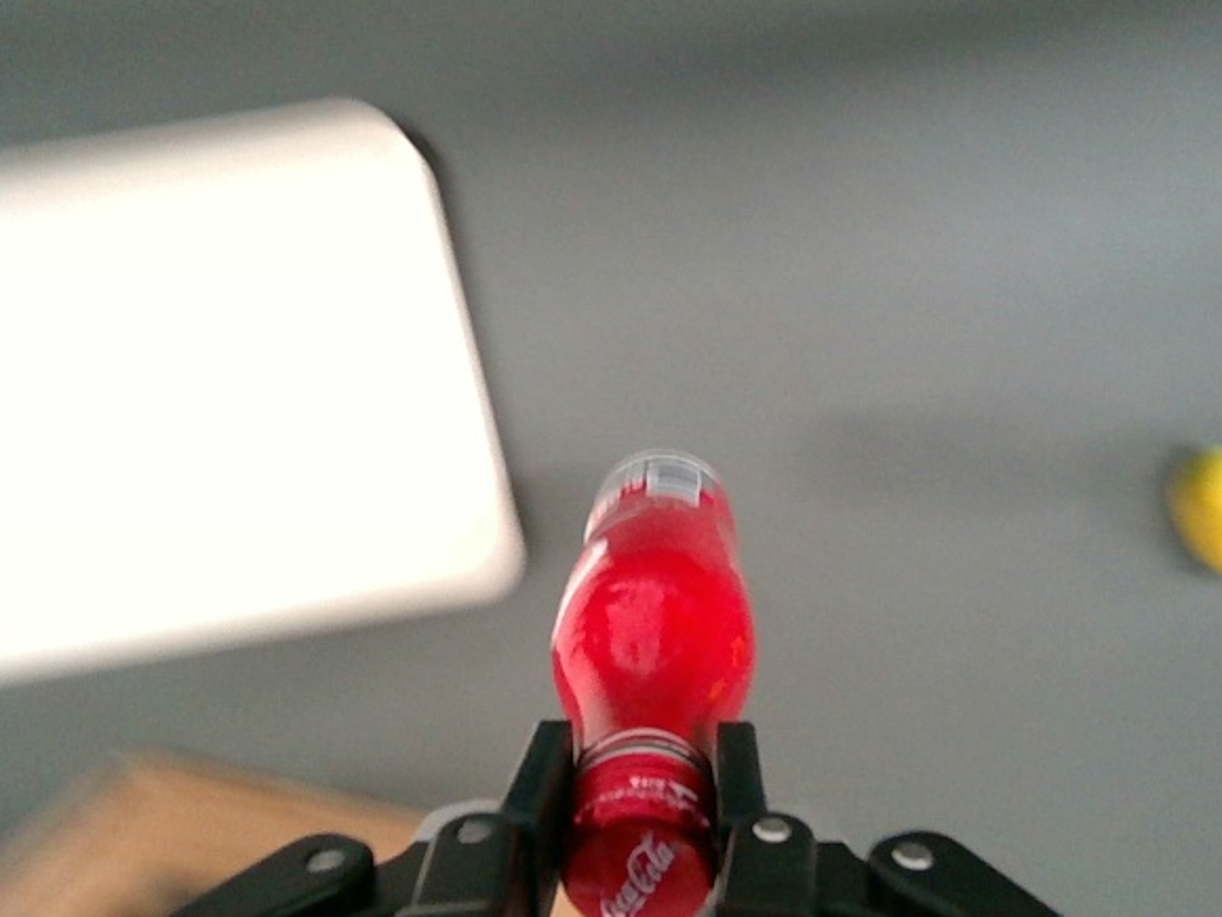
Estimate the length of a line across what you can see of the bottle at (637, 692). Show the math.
Actual size ≈ 4.3 cm
Endpoints: (559, 692), (749, 692)
Size in the image = 749 − 559 = 190 px
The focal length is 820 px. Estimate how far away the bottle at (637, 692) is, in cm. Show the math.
Distance = focal length × actual size / size in the image = 820 × 4.3 / 190 = 18.6 cm
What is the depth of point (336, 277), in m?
0.43
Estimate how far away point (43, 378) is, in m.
0.44
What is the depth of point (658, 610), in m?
0.18
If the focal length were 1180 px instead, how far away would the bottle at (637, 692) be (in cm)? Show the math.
Distance = focal length × actual size / size in the image = 1180 × 4.3 / 190 = 26.7 cm
